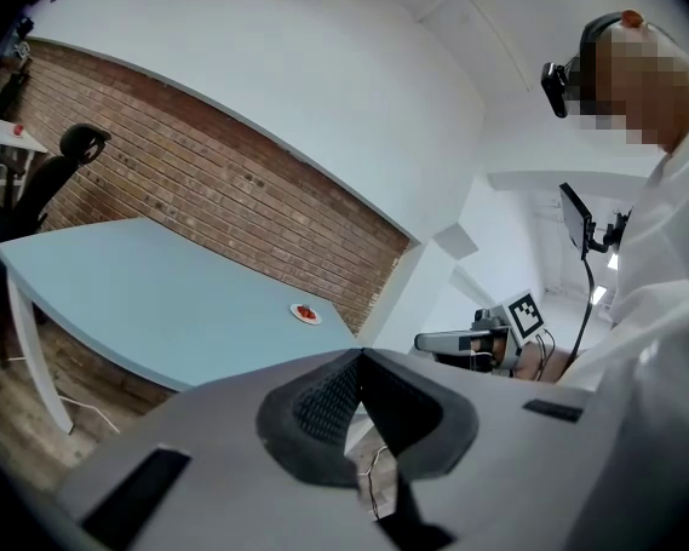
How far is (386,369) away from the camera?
8.6cm

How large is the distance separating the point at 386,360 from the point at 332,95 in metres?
1.167

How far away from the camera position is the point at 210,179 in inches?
30.11

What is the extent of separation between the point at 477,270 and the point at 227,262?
7.088 ft

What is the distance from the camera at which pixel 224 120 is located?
67.9cm

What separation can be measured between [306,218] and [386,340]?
39.20 inches

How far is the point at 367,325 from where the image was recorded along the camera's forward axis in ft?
4.489

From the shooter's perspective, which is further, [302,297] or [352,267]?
[352,267]

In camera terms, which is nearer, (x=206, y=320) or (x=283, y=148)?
(x=206, y=320)

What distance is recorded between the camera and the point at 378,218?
1181 mm

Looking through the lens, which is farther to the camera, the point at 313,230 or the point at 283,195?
the point at 313,230

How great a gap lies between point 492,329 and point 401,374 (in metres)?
0.212

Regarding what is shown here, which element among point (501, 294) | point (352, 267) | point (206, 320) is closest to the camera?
point (206, 320)

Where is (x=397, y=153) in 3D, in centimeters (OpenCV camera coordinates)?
(31.3, -73.8, 93.7)

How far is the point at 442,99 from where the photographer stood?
0.905m

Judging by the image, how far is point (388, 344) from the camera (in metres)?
1.295

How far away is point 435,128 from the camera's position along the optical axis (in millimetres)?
963

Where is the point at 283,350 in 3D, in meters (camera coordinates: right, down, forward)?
(-0.188, 0.233, 0.542)

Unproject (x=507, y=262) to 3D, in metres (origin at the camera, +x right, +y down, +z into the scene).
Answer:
(2.152, -0.145, 1.887)

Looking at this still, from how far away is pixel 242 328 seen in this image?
0.522 metres

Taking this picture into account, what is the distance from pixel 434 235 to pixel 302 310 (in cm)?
97.3

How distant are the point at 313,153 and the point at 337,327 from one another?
2.873 feet

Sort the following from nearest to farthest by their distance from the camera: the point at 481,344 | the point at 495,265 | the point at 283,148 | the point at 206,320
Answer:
the point at 481,344, the point at 206,320, the point at 283,148, the point at 495,265
